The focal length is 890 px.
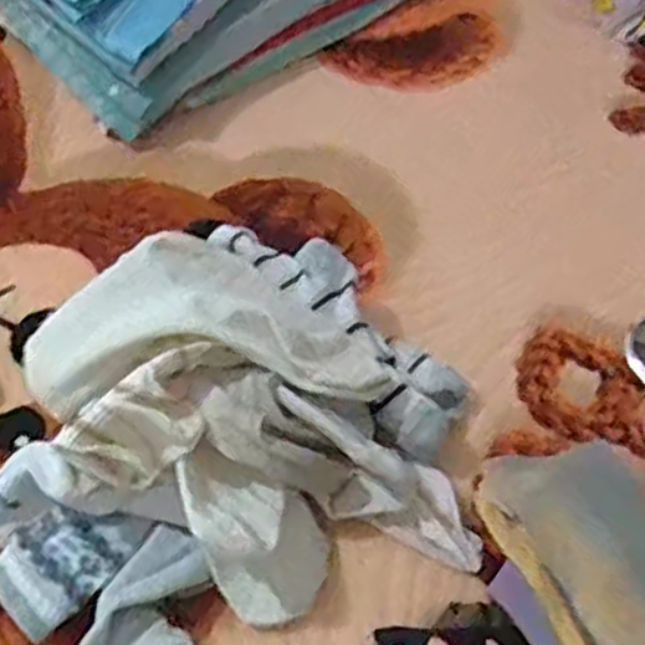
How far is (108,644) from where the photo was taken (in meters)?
0.511

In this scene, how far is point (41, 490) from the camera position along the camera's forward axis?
566mm

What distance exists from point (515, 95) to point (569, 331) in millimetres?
252

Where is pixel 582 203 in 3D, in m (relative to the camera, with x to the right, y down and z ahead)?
(0.224, -0.103, 0.762)

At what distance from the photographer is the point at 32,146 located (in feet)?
2.651

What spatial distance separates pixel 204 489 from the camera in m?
0.544

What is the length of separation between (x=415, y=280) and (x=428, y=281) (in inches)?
0.41

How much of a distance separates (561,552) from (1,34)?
72.3 cm

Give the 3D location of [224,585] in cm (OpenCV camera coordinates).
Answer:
(-6.0, 16.2, 56.1)

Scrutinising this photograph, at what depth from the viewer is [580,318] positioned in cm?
69.1

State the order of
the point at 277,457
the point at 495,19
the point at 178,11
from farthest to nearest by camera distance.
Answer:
the point at 495,19 → the point at 178,11 → the point at 277,457

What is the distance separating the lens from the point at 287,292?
23.50 inches

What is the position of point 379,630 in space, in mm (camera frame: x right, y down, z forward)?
(35, 188, 556)

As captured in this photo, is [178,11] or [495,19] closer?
[178,11]

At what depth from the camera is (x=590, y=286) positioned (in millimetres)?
711

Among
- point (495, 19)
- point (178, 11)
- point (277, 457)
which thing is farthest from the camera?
point (495, 19)

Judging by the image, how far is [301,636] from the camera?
1.825 ft

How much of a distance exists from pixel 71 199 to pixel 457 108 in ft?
1.165

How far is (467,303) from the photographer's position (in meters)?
0.708

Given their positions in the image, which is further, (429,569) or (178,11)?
(178,11)

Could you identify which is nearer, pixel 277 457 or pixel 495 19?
pixel 277 457

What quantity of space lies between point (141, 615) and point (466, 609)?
0.644ft

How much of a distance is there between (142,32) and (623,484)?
511mm
